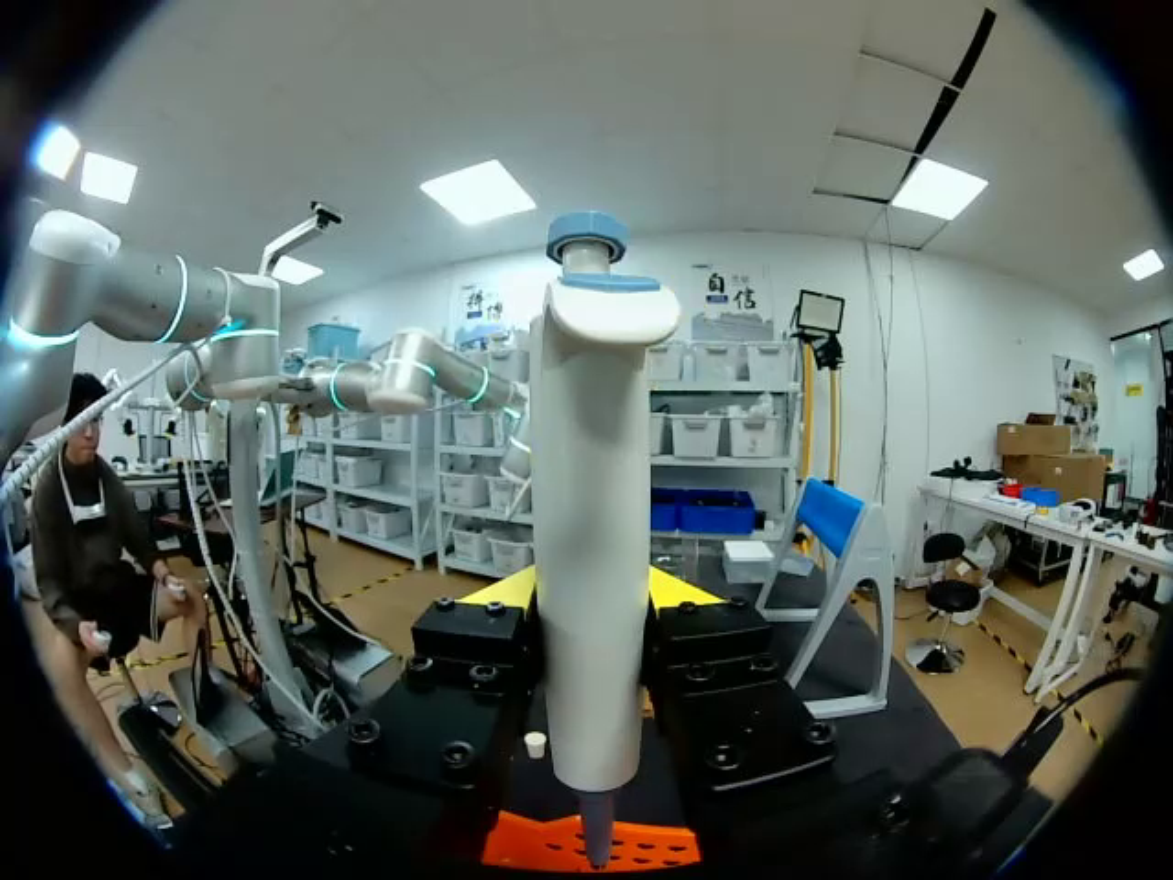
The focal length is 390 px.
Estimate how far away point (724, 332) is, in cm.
257.4
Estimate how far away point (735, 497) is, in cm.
239.0
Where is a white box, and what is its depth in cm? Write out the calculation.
Pixel: (693, 431)
Edge pixels: (673, 436), (719, 436)
Size in the image = 719 − 673 = 46 px
True size ≈ 25.1 cm
Distance from the camera = focal length × true size / size in the image = 390 × 25.1 / 46 = 212.8 cm
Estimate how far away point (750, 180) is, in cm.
189.4
